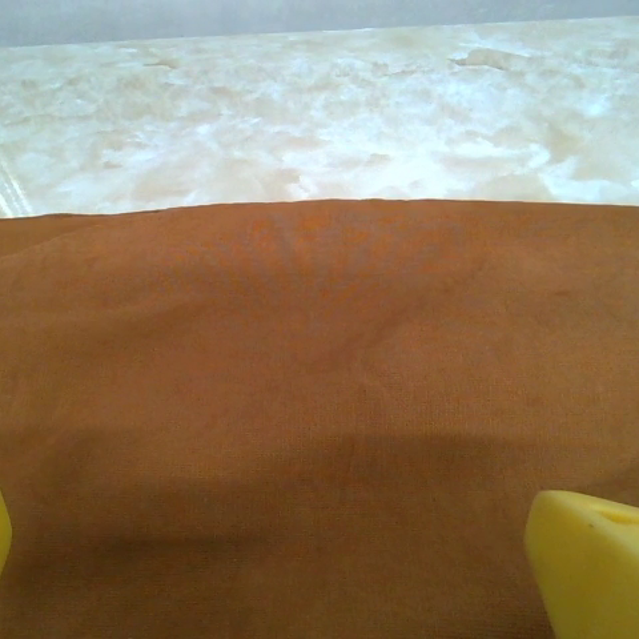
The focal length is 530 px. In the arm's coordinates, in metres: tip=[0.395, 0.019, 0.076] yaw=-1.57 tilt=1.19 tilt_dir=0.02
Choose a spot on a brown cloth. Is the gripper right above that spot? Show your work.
Brown cloth: at (269, 420)
Going straight down, the gripper lands at: (276, 592)
Offset right in the picture ≈ -0.002 m
Offset up in the picture ≈ 0.048 m
Picture right, in the arm's axes = (cos(yaw), sin(yaw)) = (cos(-1.57), sin(-1.57)) = (0.001, -1.000)
Picture up, in the arm's axes = (-sin(yaw), cos(yaw)) = (1.000, 0.001)
Move = offset right × picture right + offset up × picture up = -0.002 × (0.001, -1.000) + 0.048 × (1.000, 0.001) = (0.048, 0.002) m
Target = tip + move = (0.395, 0.019) + (0.048, 0.002) = (0.443, 0.021) m
Length of the move = √(0.048² + 0.002²) = 0.048 m
Lined up (within 0.02 m)? 0.048 ≥ 0.02, so no
